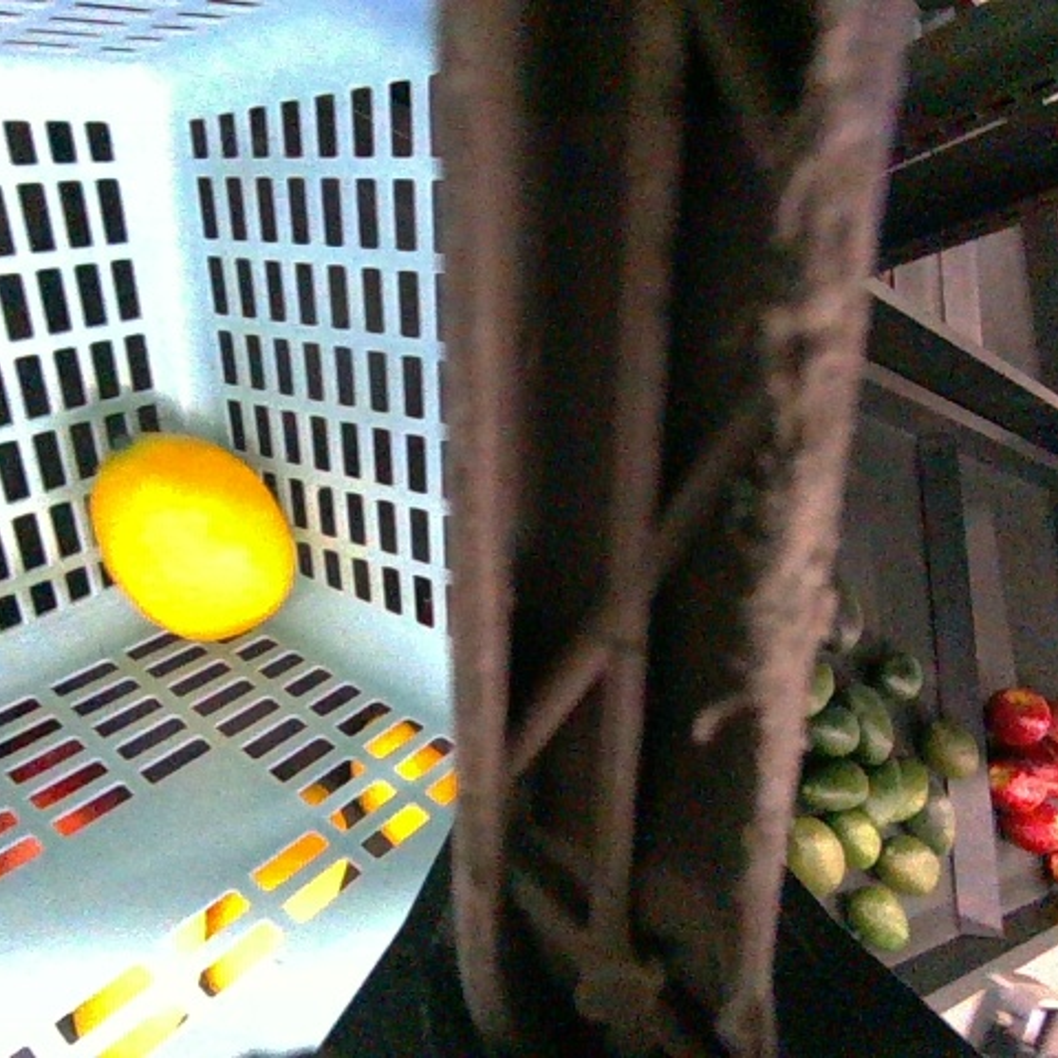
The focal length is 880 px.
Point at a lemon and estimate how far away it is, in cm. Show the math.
Position in the image: (192, 534)
Edge pixels: (137, 441), (248, 631)
Apparent size = sqrt((248 - 137)^2 + (631 - 441)^2) = 220 px
Physical size ≈ 7.5 cm
Depth = focal length * physical size / apparent size = 880 * 7.5 / 220 = 30.0 cm
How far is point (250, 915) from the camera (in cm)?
22.1
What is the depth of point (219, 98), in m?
0.27
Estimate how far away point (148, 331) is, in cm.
30.3
